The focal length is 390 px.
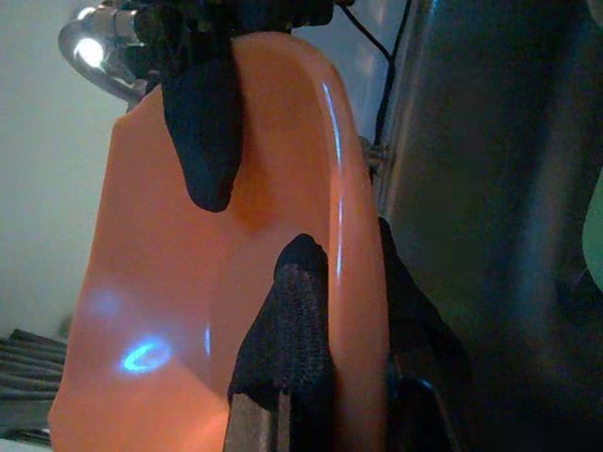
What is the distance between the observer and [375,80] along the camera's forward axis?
1.757ft

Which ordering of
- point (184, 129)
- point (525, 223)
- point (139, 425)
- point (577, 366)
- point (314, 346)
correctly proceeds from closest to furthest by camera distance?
1. point (314, 346)
2. point (184, 129)
3. point (139, 425)
4. point (577, 366)
5. point (525, 223)

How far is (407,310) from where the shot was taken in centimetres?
6.7

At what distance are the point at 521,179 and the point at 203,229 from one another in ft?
1.20

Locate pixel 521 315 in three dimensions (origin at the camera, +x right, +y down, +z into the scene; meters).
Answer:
(0.218, 0.090, 0.382)

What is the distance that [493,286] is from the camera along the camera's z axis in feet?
1.32

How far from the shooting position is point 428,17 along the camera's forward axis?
0.43 m

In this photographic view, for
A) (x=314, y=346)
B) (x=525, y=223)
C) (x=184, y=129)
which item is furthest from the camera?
(x=525, y=223)

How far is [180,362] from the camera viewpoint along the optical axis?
0.21 meters

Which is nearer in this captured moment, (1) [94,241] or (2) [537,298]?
(1) [94,241]

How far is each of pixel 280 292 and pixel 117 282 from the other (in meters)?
0.18

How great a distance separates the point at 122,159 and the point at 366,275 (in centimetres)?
17.6

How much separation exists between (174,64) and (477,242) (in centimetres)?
37.6

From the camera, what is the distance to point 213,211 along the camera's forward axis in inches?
6.13

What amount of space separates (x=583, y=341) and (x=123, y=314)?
0.37 m

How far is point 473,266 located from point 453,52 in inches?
9.42

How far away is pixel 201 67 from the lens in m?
0.13

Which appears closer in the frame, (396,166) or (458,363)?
(458,363)

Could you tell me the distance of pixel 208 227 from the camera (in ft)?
0.65

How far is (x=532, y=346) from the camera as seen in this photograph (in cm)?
36.2

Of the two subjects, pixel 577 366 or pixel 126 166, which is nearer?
pixel 126 166

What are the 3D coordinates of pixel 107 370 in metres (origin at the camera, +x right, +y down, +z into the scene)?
(-0.110, 0.080, 0.211)

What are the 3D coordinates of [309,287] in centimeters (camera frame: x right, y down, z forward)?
(0.1, 1.1, 7.0)
